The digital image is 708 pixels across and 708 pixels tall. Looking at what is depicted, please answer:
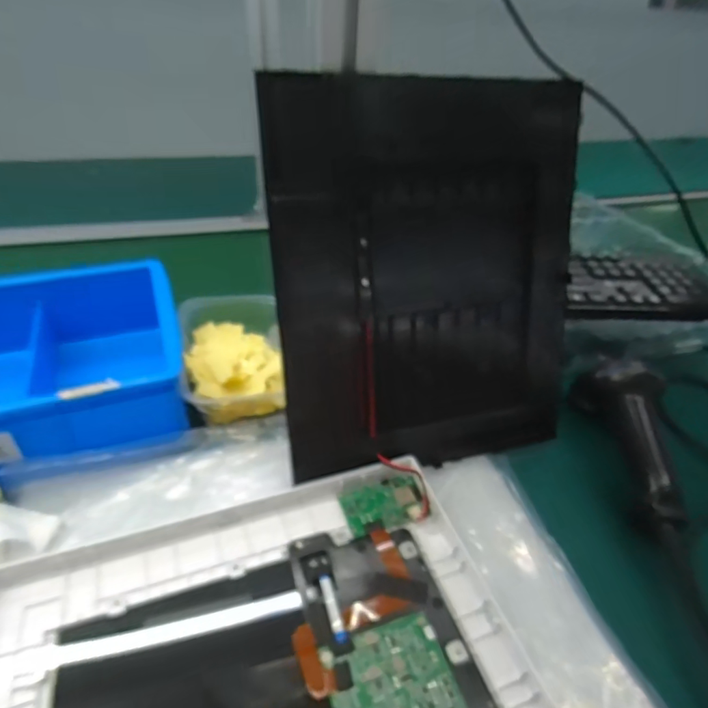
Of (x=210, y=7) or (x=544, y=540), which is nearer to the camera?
(x=544, y=540)

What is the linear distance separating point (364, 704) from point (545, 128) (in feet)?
1.303

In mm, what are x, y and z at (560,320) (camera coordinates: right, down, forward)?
(175, -29, 410)

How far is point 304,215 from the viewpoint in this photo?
0.323 meters

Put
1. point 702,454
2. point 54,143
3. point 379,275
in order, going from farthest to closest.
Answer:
point 54,143 → point 702,454 → point 379,275

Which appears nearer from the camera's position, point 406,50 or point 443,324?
point 443,324

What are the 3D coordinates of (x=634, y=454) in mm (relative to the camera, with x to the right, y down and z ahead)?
(231, 82, 397)

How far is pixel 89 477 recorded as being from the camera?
36.9cm

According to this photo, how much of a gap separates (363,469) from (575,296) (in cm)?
29.7

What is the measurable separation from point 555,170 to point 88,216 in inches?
37.90

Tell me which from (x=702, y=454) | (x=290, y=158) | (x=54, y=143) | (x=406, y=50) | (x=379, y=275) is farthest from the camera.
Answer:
(x=54, y=143)

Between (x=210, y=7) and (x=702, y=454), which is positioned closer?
(x=702, y=454)

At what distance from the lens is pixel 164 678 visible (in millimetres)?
742

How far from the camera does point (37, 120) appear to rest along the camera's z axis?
1371mm

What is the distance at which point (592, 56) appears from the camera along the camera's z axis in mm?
1160

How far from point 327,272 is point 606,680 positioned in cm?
30.7

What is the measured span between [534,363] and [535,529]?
13.5cm

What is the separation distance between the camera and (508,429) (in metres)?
0.421

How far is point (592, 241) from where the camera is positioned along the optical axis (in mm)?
751

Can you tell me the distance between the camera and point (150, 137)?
5.041 feet

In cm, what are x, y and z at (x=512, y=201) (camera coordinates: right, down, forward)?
(12.1, -11.6, 36.8)

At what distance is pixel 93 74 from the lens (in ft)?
4.615

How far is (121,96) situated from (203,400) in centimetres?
144.3
